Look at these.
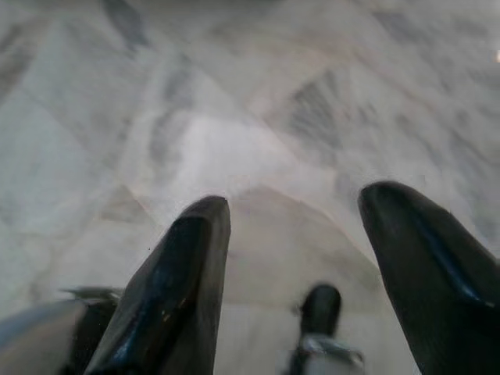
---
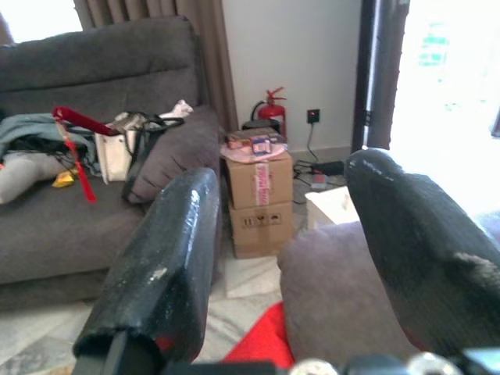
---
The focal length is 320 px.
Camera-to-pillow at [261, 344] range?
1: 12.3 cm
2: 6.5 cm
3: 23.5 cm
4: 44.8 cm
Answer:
4: 44.8 cm
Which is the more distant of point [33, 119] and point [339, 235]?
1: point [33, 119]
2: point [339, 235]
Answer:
1: point [33, 119]
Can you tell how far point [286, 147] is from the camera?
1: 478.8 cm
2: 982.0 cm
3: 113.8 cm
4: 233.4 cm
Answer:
3: 113.8 cm
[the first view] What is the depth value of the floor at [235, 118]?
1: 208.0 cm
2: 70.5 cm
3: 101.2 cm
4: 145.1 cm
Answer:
2: 70.5 cm
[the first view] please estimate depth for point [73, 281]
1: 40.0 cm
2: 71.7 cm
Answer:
2: 71.7 cm
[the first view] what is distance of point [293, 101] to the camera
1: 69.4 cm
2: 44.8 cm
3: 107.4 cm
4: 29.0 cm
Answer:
1: 69.4 cm
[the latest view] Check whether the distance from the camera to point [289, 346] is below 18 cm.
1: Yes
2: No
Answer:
2: No
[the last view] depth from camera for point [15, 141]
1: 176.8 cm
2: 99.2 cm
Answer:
2: 99.2 cm
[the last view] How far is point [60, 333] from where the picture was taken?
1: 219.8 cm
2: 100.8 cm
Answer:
2: 100.8 cm
